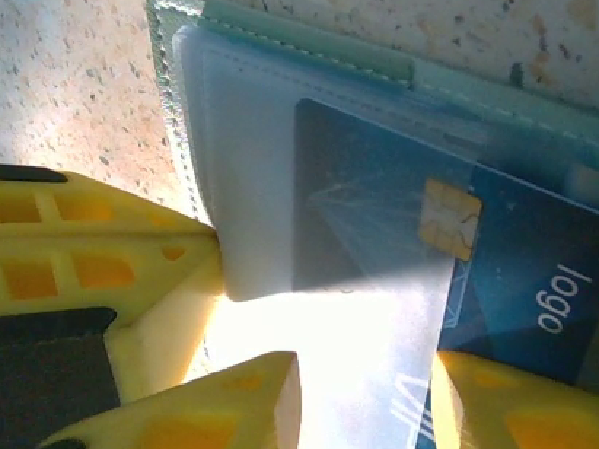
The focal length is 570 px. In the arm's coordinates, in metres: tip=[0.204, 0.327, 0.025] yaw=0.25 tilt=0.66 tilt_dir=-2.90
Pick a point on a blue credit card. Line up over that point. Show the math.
Blue credit card: pixel (554, 279)
Where the gripper would land: (391, 354)
Offset right in the image ~ 0.025 m
Offset up in the image ~ 0.027 m
Image right, in the arm's axes = (cos(yaw), sin(yaw)) = (cos(0.25), sin(0.25)) = (0.969, 0.247)
Image up, in the arm's axes = (-sin(yaw), cos(yaw)) = (-0.247, 0.969)
Move = offset right * image right + offset up * image up = 0.025 * (0.969, 0.247) + 0.027 * (-0.247, 0.969) = (0.018, 0.032) m
Target = tip + move = (0.204, 0.327) + (0.018, 0.032) = (0.222, 0.359) m
Distance to move = sqrt(0.018**2 + 0.032**2) = 0.037 m
Lined up already (within 0.02 m)? 0.037 >= 0.02, so no
